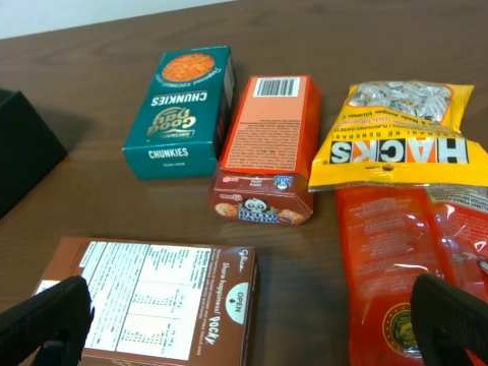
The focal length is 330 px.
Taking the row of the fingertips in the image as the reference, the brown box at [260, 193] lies above it.
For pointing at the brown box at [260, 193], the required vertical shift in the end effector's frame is down.
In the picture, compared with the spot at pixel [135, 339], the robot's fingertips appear higher.
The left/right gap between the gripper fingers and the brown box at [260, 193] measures 10 mm to the right.
